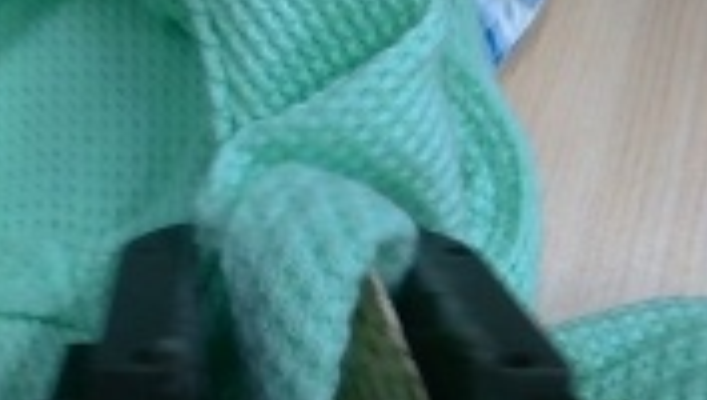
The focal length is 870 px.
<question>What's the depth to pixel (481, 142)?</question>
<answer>Depth: 0.126 meters.</answer>
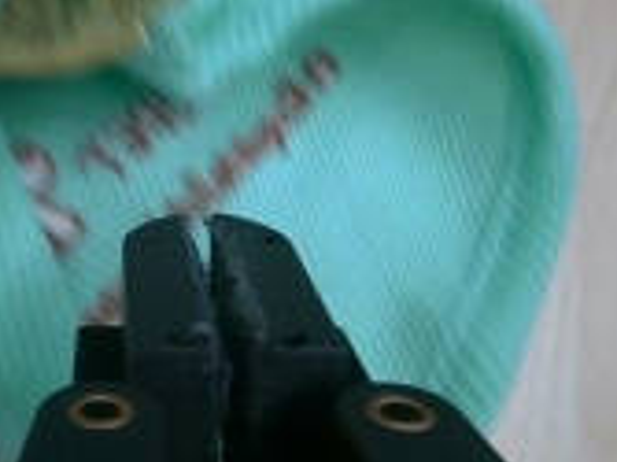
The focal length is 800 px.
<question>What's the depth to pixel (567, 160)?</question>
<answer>Depth: 0.181 meters.</answer>
